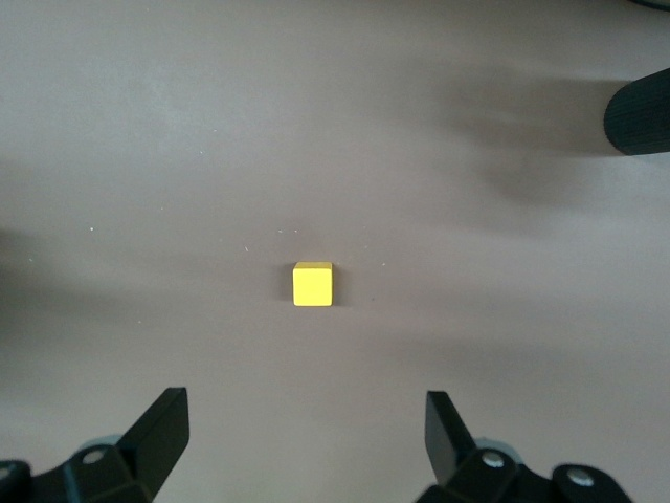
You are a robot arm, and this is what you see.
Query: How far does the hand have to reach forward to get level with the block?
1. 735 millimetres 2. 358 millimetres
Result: 2
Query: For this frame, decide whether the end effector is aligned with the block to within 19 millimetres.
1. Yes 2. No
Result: 2
